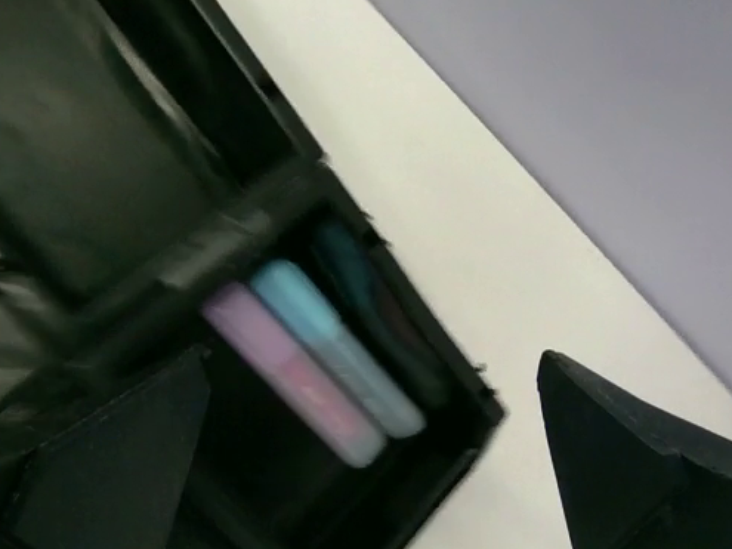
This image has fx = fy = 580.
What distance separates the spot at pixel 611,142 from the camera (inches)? 13.0 inches
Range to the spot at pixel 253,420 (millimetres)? 292 millimetres
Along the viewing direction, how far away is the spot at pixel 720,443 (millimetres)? 85 millimetres
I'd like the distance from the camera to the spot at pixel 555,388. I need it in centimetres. 13.2 centimetres
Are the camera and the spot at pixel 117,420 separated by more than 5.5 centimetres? Yes
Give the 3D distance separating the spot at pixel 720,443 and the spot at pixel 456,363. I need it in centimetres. 17.2 centimetres
